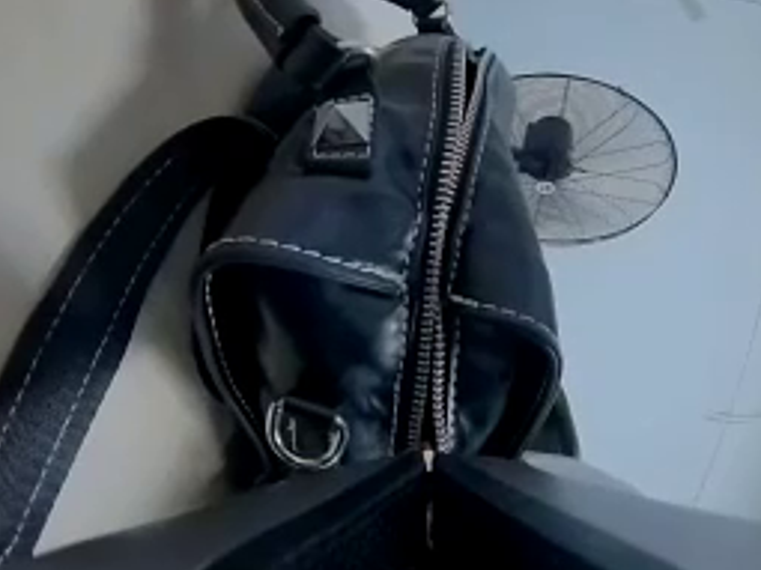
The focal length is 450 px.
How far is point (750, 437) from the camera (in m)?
1.674
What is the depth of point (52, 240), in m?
0.095
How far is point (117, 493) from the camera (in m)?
0.122
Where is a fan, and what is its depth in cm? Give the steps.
Position in the image: (598, 159)
Endpoints: (593, 82), (593, 240)
Size in the image = 240 - 82 = 158 px
Real size ≈ 47.8 cm
Distance from the camera = focal length × real size / size in the image = 450 × 47.8 / 158 = 136.1 cm
